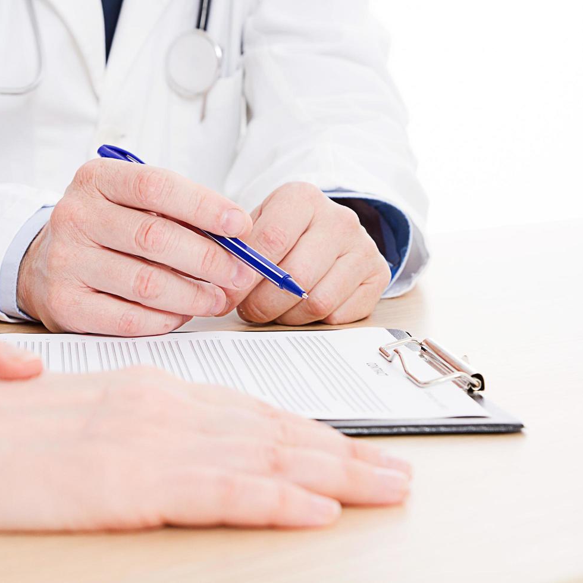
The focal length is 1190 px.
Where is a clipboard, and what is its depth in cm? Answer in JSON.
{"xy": [445, 373], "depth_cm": 59.9}
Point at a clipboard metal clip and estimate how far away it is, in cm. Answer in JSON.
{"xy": [436, 363], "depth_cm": 61.7}
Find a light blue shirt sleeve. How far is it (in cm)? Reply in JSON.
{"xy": [15, 263], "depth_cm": 71.7}
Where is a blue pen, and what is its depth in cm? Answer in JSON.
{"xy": [229, 242], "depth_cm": 64.8}
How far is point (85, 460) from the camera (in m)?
0.47
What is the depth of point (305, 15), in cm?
97.3
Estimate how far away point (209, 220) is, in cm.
63.1
